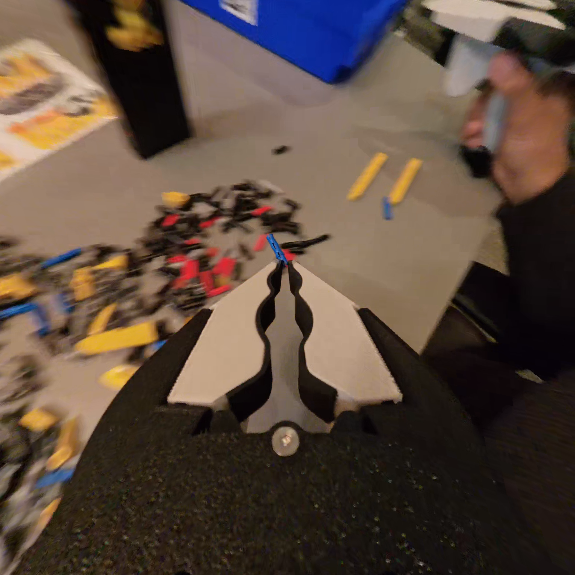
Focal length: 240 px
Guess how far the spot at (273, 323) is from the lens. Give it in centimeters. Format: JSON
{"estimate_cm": 18.9}
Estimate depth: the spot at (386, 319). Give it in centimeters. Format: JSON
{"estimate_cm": 20.6}
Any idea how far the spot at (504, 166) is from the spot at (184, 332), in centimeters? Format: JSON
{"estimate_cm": 34.9}
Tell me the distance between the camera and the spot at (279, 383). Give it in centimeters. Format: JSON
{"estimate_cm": 17.5}
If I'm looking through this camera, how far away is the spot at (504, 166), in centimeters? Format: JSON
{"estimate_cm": 25.7}
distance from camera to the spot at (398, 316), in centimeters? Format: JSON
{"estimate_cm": 20.8}
